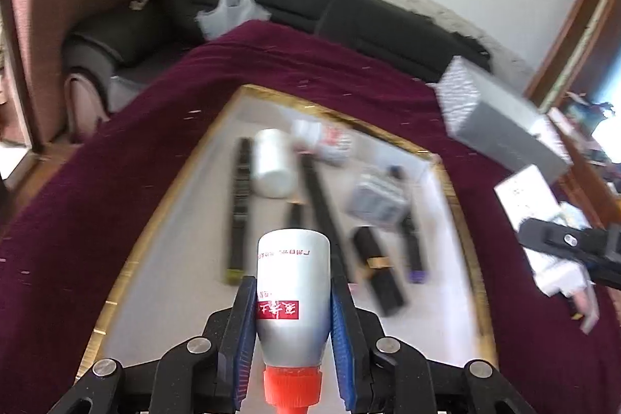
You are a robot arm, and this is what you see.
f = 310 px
Question: Moving sideways, through which edge could the dark red cloth at column 49, row 249 leave the frame after the shorter trip: right or left?
Answer: Left

Question: A vertical line sweeps across the photo from left to right. Which does it reach last, the white jar or the black tube?
Answer: The black tube

Question: In a left-to-right mirrored copy of this picture, which half holds the part of the gold-rimmed white tray at column 166, row 229: left or right?
Answer: Right

Question: If we cropped this photo down to only its right half, would the part of the gold-rimmed white tray at column 166, row 229 still be in it?
Answer: No

